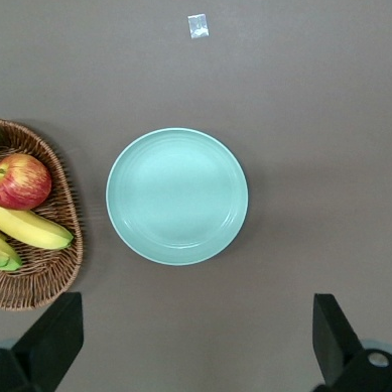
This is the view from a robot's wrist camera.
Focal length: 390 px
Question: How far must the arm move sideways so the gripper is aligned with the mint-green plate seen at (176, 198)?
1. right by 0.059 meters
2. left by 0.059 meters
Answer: 2. left by 0.059 meters

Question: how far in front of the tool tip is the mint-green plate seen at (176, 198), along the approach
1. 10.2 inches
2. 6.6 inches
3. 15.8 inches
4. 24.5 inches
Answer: 3. 15.8 inches

